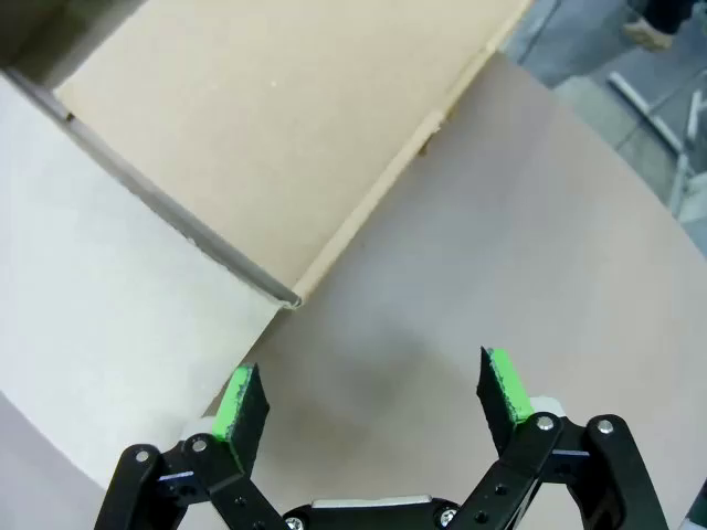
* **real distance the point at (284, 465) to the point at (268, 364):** 2.7 inches.
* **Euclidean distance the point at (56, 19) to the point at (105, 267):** 11.7 inches.
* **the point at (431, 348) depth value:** 10.1 inches.
